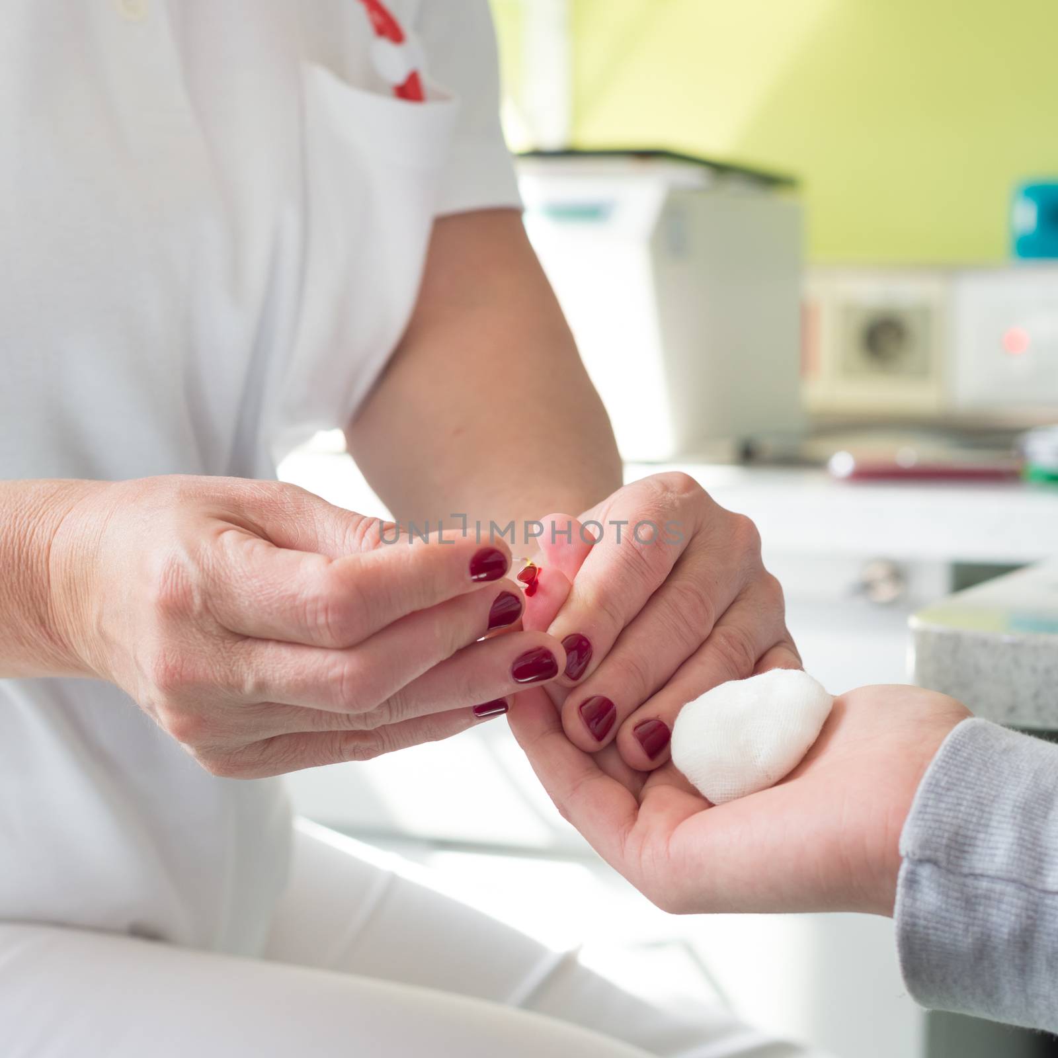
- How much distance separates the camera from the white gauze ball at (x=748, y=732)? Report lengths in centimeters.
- 52.3 cm or so.
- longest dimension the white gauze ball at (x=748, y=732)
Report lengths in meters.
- Around 0.046 m, longest side.
